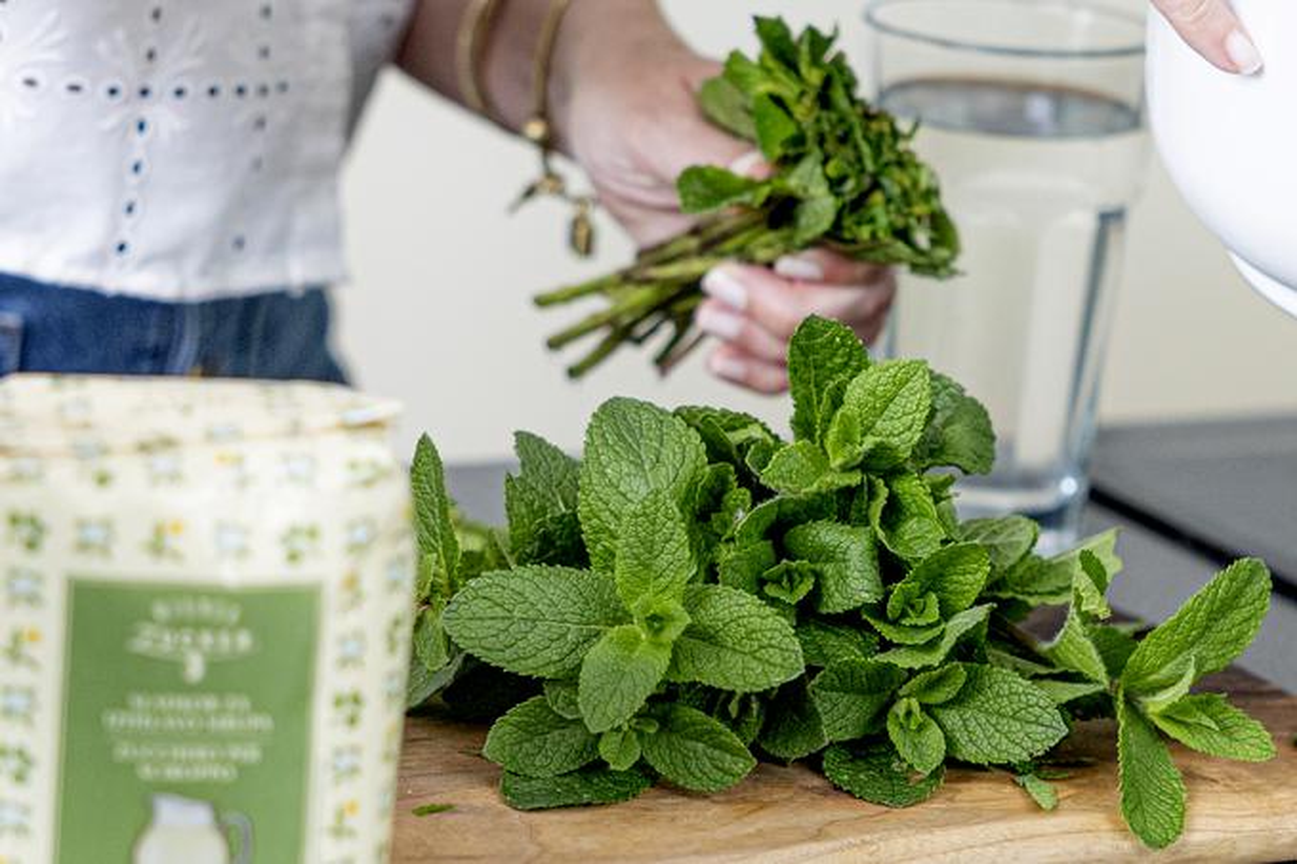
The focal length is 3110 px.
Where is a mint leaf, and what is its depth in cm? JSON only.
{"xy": [535, 618], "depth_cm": 93.7}
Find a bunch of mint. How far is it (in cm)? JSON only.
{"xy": [800, 609], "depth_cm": 97.1}
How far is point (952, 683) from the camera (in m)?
0.961
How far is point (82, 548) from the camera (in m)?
0.760
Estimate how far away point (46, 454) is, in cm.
76.6
